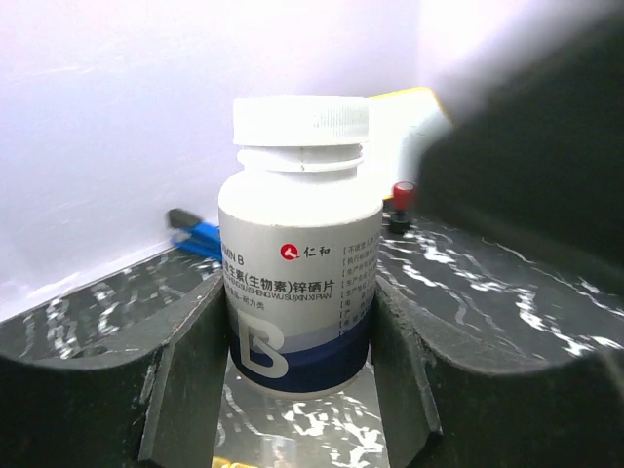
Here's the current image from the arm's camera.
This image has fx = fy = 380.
the point at x=308, y=43 z distance from camera ... 653mm.
camera-to-point at x=308, y=226 distance ... 97mm.
the point at x=411, y=411 depth ... 86mm.
estimated depth of the point at x=298, y=140 ... 95mm.
distant one of the point at x=158, y=395, the point at x=328, y=233 ... The point at x=328, y=233.
the point at x=392, y=409 depth value ... 105mm.
